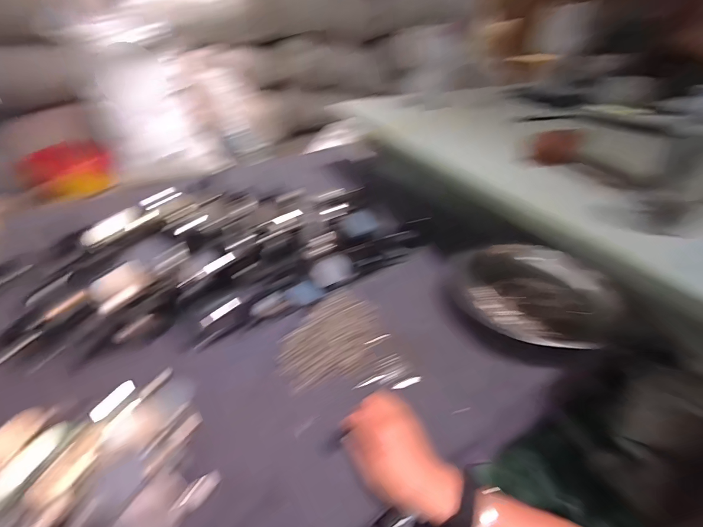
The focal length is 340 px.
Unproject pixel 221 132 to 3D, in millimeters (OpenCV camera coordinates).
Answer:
(-750, -757, 1970)

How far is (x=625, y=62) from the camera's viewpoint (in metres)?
0.852

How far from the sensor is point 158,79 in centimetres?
181.2

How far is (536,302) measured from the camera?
24.24 inches

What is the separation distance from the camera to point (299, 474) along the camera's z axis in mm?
409

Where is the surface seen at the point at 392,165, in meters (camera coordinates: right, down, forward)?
(0.125, -0.298, 1.041)

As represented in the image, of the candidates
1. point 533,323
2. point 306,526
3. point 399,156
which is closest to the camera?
point 306,526

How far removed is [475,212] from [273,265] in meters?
0.531

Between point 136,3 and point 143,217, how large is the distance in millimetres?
2117

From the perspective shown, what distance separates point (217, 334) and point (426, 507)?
365mm

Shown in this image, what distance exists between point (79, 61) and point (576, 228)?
2.388 meters

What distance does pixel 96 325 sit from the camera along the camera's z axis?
510 mm

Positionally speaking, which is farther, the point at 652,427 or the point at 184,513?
the point at 652,427

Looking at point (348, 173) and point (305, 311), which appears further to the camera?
point (348, 173)

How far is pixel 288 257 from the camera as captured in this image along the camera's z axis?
24.79 inches

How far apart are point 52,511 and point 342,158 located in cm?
107.8

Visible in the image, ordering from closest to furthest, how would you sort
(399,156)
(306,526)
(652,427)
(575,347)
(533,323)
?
(306,526) < (575,347) < (533,323) < (652,427) < (399,156)

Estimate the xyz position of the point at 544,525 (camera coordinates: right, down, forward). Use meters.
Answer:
(0.190, 0.257, 0.336)

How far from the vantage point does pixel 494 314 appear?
1.887 ft

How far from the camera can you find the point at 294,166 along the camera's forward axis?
134.7 centimetres

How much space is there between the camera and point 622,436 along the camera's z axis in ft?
2.159

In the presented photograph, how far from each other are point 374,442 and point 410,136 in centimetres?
80.6

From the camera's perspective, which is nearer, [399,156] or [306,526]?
[306,526]
